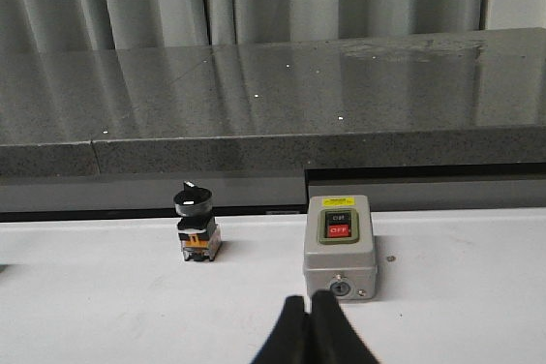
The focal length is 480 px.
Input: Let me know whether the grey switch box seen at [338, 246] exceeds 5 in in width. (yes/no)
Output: No
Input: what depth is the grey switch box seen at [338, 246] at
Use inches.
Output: 15 in
